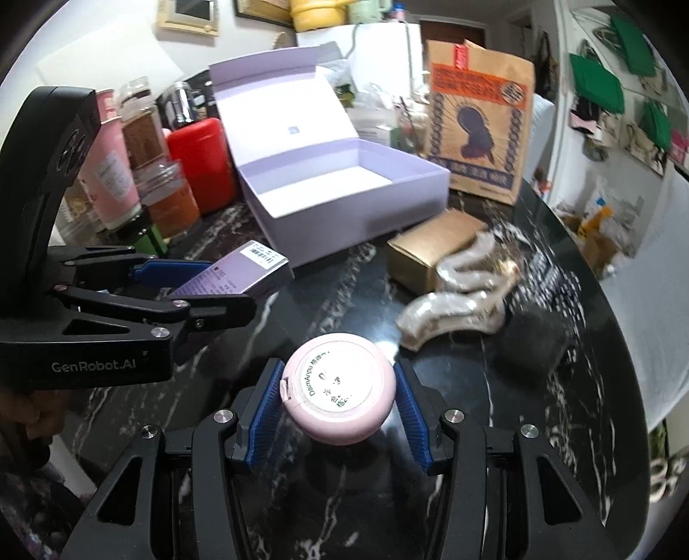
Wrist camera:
Looking at this photo, what's the depth of the spot at pixel column 528, row 198?
A: 665 mm
B: 347 mm
B
What's the camera depth reading for the spot at pixel column 135, row 375?
A: 99 mm
B: 68 mm
B
Calculate the distance from the spot at pixel column 528, row 198 to the spot at pixel column 499, row 122.
A: 220 mm
B: 155 mm
B
Which of these two is further from the camera: the spot at pixel column 344, row 402, the spot at pixel column 148, row 138?
A: the spot at pixel column 148, row 138
B: the spot at pixel column 344, row 402
A
Find the depth of the spot at pixel column 499, row 122.
A: 398 mm
B: 107 mm
C: 257 mm
D: 166 mm
C
